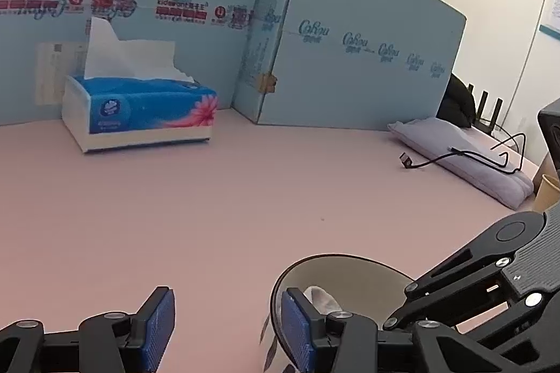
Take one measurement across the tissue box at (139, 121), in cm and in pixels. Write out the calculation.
Actual size ≈ 7.0 cm
Opposite edges: (139, 145), (140, 79)
Apparent size = √((140 − 139)² + (145 − 79)²) = 66 px
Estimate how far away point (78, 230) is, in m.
0.282
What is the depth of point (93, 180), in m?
0.346
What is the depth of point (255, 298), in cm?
26.4
